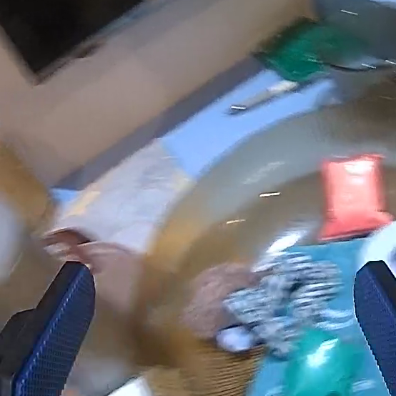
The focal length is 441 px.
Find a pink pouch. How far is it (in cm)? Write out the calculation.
Position in the image: (351, 196)
Opposite edges: (344, 157), (356, 236)
Apparent size = √((356 − 344)² + (236 − 157)²) = 80 px
True size ≈ 5.9 cm
Depth = focal length × true size / apparent size = 441 × 5.9 / 80 = 32.5 cm
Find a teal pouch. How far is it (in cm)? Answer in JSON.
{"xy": [319, 367], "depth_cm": 21.7}
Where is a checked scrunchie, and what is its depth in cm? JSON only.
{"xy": [280, 296], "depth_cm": 26.7}
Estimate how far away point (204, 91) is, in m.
0.564
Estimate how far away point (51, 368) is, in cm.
8.0
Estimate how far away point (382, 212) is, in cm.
30.4
